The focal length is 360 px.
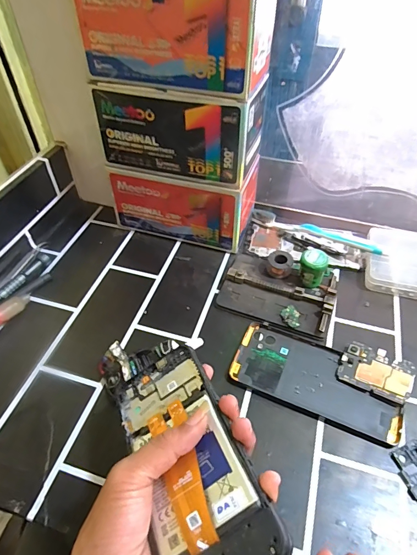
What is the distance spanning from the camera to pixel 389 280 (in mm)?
451

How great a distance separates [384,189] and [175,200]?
266mm

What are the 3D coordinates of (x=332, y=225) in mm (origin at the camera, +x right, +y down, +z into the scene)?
(177, -75, 524)

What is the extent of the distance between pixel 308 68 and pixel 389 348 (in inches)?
12.45

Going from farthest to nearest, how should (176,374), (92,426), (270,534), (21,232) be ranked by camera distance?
1. (21,232)
2. (92,426)
3. (176,374)
4. (270,534)

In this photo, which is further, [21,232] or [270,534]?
[21,232]

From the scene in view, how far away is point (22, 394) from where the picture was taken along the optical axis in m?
0.355

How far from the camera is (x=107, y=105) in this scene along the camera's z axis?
394mm

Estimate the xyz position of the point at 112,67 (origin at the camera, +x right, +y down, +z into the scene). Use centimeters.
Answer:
(-9.7, -21.2, 36.8)

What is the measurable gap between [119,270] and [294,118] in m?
0.286

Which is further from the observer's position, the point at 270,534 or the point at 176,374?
the point at 176,374

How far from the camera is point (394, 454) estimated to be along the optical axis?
1.038 ft

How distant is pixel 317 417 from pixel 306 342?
0.259 ft

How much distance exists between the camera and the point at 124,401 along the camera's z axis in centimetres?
28.9

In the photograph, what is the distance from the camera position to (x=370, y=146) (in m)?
0.436

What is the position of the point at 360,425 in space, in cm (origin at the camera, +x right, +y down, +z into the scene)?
(13.9, 13.6, 33.5)

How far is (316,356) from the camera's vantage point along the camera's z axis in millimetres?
380

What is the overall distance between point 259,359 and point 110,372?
0.492 feet

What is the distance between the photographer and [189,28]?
0.323m

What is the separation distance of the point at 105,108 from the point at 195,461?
35.9cm

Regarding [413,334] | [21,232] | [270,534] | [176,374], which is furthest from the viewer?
[21,232]

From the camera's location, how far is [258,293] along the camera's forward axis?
42.8 cm
